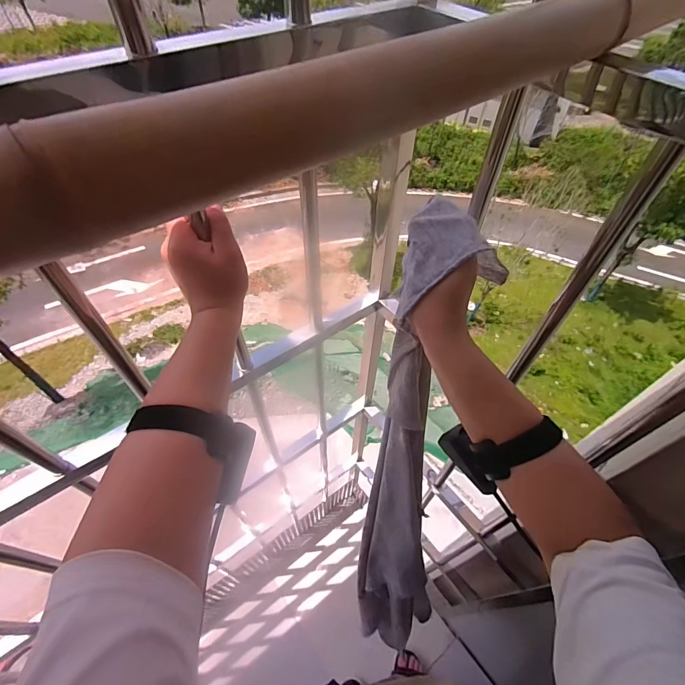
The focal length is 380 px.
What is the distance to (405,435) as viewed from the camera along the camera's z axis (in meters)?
0.48

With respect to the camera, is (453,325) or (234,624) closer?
(453,325)

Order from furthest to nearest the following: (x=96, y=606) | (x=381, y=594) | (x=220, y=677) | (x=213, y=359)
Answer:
1. (x=220, y=677)
2. (x=381, y=594)
3. (x=213, y=359)
4. (x=96, y=606)

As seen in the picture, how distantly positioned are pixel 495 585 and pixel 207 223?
1105mm

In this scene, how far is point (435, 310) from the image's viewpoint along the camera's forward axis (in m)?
0.34

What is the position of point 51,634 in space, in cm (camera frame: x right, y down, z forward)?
(-14.2, 14.3, 18.6)

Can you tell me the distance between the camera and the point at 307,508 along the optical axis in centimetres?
125.5

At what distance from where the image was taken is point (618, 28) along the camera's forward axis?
0.712ft

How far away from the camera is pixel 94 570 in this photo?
0.20 m

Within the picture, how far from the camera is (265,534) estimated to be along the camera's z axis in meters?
1.10

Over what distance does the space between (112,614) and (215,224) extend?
0.28 metres

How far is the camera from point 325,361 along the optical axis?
927 millimetres

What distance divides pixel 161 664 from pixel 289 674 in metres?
1.38

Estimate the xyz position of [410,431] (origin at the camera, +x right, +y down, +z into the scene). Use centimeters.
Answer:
(8.5, 11.1, 47.4)

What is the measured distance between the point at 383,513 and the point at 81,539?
440mm

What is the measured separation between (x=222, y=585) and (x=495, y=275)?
1429 millimetres

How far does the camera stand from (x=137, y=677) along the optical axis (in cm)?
17.8

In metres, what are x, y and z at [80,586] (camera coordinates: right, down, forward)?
(-0.137, 0.128, 0.199)

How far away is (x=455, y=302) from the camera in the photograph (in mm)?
345

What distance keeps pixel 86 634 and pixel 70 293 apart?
246 millimetres

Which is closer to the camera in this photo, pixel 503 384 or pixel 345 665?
pixel 503 384

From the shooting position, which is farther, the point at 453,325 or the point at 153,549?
the point at 453,325

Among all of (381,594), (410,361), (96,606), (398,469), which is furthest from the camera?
(381,594)
